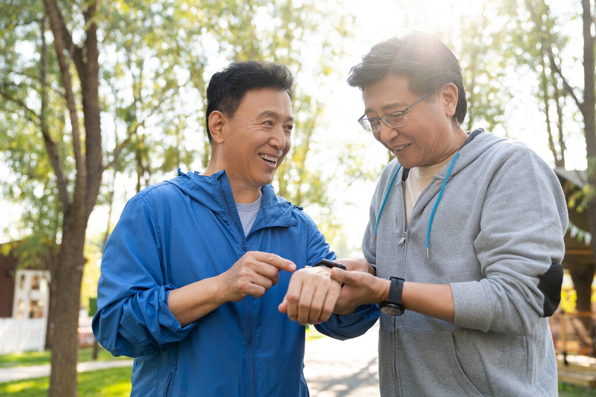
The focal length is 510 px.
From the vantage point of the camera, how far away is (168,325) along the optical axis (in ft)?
6.81

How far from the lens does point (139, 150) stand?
15.7 metres

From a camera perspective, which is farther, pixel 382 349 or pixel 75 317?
pixel 75 317

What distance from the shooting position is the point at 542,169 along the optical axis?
82.2 inches

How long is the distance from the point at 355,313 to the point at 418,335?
1.18 feet

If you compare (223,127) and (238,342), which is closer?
(238,342)

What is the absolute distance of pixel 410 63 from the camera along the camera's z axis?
2.33m

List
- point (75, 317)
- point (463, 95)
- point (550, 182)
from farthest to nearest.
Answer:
point (75, 317), point (463, 95), point (550, 182)

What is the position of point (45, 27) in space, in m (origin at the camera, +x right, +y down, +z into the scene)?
(-4.52, -3.07, 9.16)

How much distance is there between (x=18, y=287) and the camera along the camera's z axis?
30.2 m

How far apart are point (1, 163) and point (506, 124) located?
14559 millimetres

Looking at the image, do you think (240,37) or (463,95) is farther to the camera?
(240,37)

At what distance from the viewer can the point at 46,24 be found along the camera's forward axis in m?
9.05

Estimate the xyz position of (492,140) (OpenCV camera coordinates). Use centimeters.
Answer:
(89, -26, 233)

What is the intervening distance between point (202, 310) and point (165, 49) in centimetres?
1126

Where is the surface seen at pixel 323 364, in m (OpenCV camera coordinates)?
(0.62, 3.96, 12.16)

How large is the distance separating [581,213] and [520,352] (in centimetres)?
1078

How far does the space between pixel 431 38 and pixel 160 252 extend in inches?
63.7

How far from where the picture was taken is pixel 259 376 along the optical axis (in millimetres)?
2303

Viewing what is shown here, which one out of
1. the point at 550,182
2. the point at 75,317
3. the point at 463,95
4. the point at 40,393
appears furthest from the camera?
the point at 40,393

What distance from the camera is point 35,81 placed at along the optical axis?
31.0ft

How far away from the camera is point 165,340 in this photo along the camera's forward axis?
6.91 feet

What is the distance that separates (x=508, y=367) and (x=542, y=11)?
9.60m
